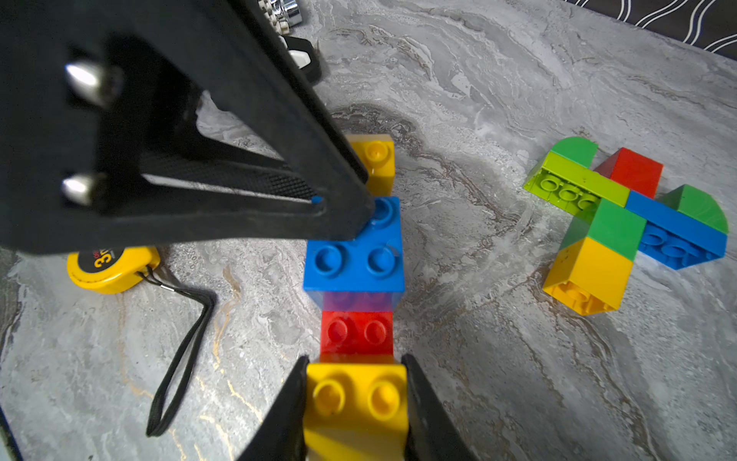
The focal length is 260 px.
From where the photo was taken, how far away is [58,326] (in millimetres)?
210

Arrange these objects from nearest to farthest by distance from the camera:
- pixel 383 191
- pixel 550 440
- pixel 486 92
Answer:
pixel 383 191, pixel 550 440, pixel 486 92

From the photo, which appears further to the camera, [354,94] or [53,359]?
[354,94]

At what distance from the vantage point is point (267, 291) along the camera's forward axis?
21.6cm

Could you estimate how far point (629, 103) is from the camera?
0.924 feet

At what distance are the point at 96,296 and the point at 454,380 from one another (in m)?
0.30

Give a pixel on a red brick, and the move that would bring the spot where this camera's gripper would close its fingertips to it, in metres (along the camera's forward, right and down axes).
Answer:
[356, 333], offset (-0.001, -0.001, -0.014)

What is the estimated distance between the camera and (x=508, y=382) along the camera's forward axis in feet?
0.60

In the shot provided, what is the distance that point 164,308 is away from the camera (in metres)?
0.21

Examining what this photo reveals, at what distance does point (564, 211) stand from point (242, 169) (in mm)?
270

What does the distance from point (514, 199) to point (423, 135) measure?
0.11 m

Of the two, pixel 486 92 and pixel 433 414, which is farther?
pixel 486 92

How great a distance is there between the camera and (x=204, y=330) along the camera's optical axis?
0.671 feet

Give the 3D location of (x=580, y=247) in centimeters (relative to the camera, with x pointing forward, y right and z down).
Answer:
(18.9, 16.4, 1.5)

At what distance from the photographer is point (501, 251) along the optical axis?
0.22m

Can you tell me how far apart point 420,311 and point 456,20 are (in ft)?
1.20

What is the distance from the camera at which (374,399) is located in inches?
3.04

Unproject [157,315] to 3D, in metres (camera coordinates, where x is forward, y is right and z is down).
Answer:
(0.211, -0.163, 0.068)
